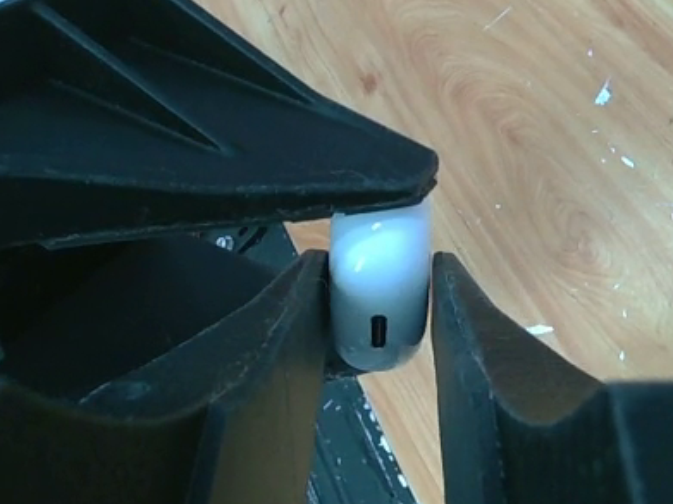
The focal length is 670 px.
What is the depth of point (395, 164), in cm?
12.4
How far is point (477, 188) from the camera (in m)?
0.406
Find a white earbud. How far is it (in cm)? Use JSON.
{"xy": [381, 250], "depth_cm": 12.4}
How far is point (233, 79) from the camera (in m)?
0.136
